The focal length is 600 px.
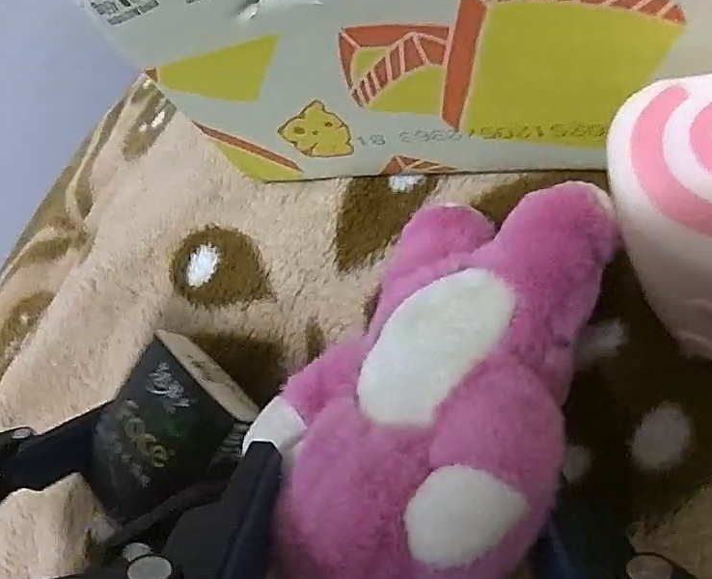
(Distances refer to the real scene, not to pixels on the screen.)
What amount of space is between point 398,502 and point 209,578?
0.034 metres

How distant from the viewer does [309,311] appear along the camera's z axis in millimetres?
204

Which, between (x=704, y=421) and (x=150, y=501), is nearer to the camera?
(x=704, y=421)

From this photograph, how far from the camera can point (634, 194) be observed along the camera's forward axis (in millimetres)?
107

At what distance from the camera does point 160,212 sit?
0.270 m

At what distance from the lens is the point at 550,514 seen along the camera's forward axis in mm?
92

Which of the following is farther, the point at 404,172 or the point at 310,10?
the point at 404,172

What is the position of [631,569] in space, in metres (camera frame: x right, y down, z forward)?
(0.039, 0.040, 0.072)

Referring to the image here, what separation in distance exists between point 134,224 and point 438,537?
239mm

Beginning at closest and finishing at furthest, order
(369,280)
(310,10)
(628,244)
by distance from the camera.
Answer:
(628,244)
(310,10)
(369,280)

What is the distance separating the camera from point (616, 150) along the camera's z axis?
11.3 cm

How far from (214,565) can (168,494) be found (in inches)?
3.99

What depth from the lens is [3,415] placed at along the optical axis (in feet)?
0.904

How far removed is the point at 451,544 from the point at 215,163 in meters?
0.215

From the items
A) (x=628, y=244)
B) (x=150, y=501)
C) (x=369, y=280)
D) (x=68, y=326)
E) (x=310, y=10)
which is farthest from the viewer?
(x=68, y=326)

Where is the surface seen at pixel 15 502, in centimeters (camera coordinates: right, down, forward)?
(-17.8, 10.8, 25.8)

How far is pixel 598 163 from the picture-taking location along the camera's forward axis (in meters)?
0.160

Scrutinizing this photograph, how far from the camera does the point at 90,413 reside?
199mm

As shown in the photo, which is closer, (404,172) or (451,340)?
(451,340)

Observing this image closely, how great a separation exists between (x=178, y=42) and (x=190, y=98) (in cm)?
3.0

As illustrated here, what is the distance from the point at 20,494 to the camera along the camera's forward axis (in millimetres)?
259

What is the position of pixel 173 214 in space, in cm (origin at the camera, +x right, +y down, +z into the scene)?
(-8.4, -3.4, 26.2)

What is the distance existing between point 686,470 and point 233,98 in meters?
0.172
